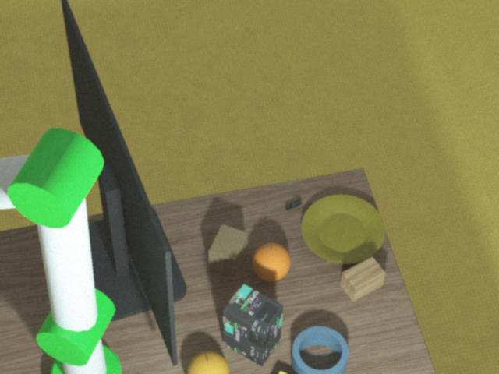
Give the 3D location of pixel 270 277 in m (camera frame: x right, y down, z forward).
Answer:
(0.039, 0.167, 2.182)

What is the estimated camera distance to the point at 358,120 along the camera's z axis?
3.377m

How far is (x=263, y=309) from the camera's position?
2037mm

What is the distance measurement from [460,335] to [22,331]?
1255 millimetres

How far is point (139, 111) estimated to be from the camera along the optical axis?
3382 mm

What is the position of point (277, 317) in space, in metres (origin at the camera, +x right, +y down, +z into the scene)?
(0.048, 0.225, 2.045)

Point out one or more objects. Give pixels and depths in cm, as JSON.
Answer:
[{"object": "plate", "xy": [343, 229], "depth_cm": 228.6}]

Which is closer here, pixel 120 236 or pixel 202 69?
pixel 120 236

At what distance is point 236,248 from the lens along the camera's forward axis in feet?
7.184

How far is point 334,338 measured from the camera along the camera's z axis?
210.1 cm

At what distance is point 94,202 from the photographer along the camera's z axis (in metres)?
3.193

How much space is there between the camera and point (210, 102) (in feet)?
11.179

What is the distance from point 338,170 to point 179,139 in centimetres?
45.4

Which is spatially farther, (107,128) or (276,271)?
(276,271)

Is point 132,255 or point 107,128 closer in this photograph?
point 107,128

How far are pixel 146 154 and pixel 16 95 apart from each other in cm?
43.9

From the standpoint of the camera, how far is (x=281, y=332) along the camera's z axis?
2.120m

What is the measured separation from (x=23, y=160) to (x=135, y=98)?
181.7cm
